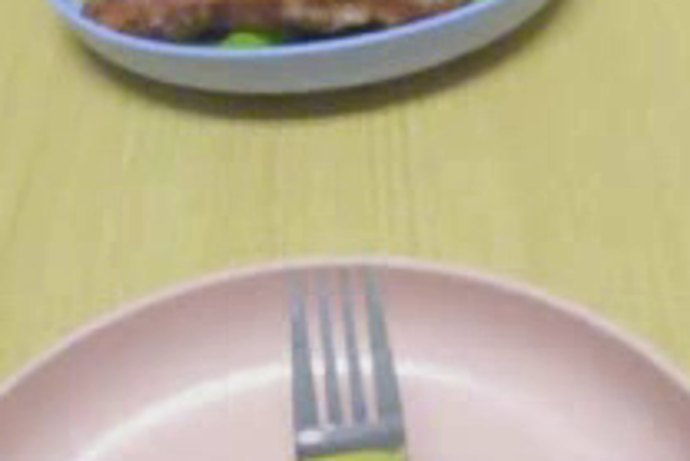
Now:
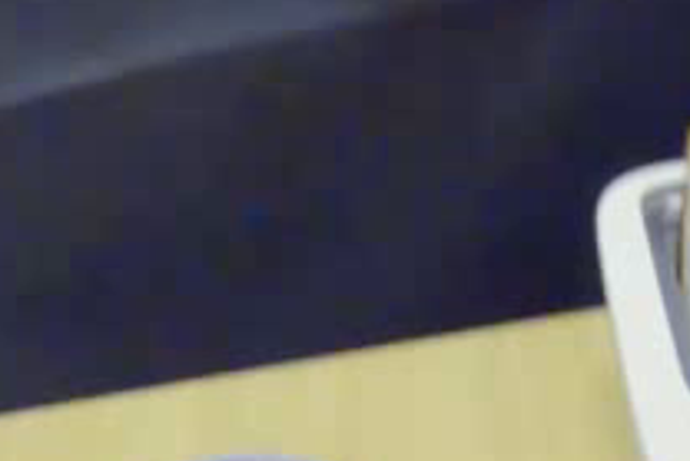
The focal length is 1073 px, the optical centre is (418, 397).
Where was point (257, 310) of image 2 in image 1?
out of view
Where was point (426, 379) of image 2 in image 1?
out of view
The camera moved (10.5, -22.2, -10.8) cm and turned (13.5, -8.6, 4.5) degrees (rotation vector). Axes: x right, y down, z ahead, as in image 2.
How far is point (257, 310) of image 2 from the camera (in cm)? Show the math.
Match in image 1: out of view, so can't triangulate
Depth by eye ≈ 75.9 cm
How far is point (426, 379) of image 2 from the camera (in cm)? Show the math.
Match in image 1: out of view, so can't triangulate
Depth by eye ≈ 62.3 cm
